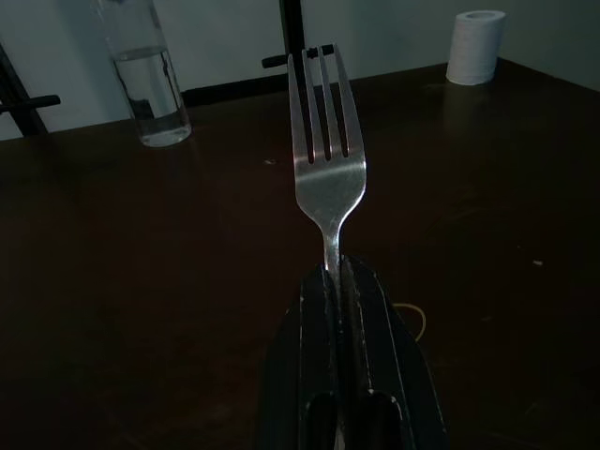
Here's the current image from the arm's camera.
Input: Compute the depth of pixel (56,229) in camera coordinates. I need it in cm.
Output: 37.8 cm
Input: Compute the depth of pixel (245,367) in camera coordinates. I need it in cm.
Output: 23.2 cm
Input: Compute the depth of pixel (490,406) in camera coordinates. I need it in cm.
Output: 19.9 cm
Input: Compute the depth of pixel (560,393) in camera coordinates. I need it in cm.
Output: 20.1 cm
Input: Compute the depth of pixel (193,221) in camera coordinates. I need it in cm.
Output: 36.8 cm
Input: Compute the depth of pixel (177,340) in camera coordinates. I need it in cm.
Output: 25.2 cm
